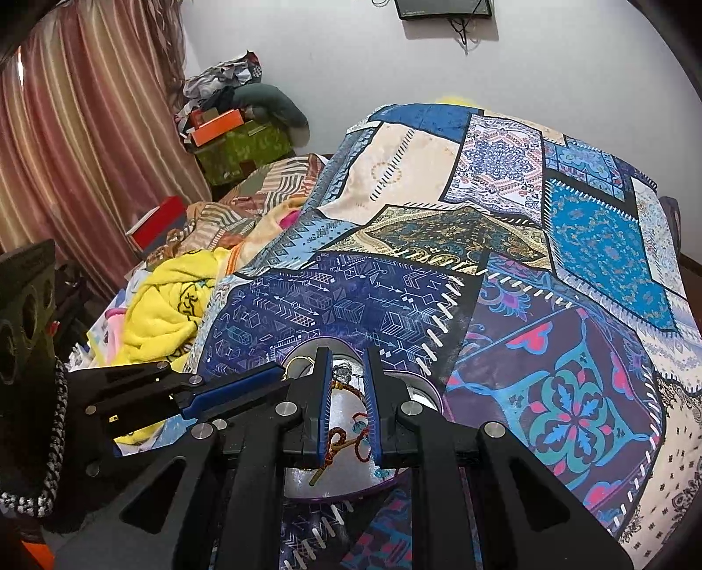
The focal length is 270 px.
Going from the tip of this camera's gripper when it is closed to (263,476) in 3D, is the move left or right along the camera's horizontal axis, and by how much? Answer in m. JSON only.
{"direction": "left", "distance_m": 0.020}

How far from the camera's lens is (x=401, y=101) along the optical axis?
1.074 meters

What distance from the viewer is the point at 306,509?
0.123 meters

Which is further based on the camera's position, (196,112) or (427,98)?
(196,112)

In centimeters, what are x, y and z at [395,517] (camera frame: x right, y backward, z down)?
(3.1, -11.3, 13.1)

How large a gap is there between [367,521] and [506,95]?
137.5 centimetres

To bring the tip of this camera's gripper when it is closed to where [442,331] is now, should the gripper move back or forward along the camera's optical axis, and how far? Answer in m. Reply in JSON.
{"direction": "forward", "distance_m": 0.040}

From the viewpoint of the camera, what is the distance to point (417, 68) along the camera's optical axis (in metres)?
0.894

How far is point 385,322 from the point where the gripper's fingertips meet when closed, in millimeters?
65

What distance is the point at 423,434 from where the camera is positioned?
6.7 cm

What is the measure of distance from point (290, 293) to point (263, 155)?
1.435 metres

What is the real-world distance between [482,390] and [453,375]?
0.072ft

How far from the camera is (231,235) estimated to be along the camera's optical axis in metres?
0.696

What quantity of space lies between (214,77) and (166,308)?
148.3 centimetres

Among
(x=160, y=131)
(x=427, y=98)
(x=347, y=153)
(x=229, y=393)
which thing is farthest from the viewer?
(x=160, y=131)

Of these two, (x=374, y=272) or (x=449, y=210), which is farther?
(x=449, y=210)

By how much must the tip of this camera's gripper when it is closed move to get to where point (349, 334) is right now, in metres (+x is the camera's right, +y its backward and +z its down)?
(0.004, -0.064, -0.004)

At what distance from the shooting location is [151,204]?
4.412ft

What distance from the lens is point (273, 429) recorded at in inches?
2.67

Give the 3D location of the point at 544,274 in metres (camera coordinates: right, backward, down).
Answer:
(0.178, -0.190, -0.014)

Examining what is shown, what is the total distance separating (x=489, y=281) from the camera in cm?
18.3

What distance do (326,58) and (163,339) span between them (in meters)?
1.464

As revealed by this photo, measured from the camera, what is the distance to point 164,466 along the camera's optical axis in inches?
1.88

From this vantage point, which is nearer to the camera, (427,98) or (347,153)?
(347,153)

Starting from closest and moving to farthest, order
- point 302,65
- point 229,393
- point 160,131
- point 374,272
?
point 229,393
point 374,272
point 302,65
point 160,131

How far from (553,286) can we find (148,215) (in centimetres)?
126.7

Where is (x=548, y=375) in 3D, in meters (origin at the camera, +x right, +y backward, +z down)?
(0.129, -0.127, 0.054)
